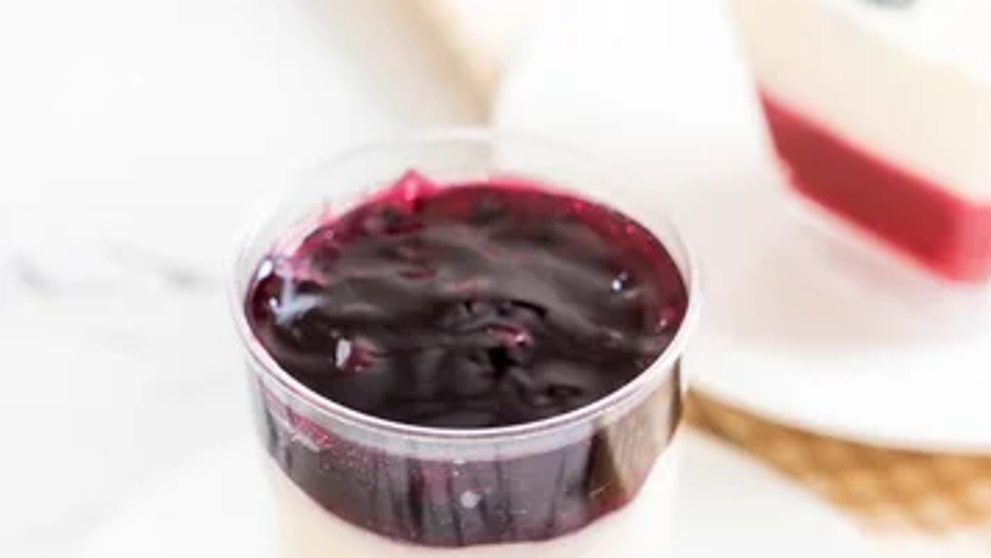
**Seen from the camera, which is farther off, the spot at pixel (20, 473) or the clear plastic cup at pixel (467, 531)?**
The spot at pixel (20, 473).

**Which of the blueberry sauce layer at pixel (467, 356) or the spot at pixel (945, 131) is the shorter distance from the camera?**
The blueberry sauce layer at pixel (467, 356).

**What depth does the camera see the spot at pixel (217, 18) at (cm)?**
About 65.4 cm.

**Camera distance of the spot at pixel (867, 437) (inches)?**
About 20.8 in.

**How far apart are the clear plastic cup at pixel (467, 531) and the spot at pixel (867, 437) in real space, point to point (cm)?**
About 10.5 cm.

